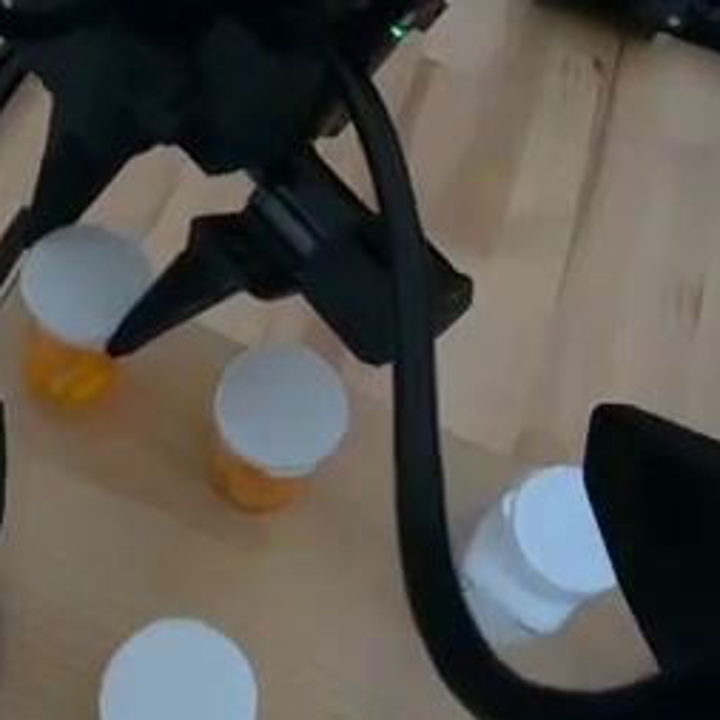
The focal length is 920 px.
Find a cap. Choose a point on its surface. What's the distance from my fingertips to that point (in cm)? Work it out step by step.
Where the fingertips would meet: pixel (316, 454), depth: about 11.0 cm
Cap: pixel (177, 692), depth: about 26.0 cm
Ahead = object depth - fingertip depth = 26.0 - 11.0 = 15.0 cm
Right of the fingertips: about -2.5 cm
Down from the fingertips: about 9.4 cm
Distance = sqrt(ahead^2 + right^2 + down^2) = sqrt(15.0^2 + (-2.5)^2 + 9.4^2) = 17.9 cm
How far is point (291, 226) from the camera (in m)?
0.250
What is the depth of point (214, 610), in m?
0.338
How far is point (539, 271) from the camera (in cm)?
60.8
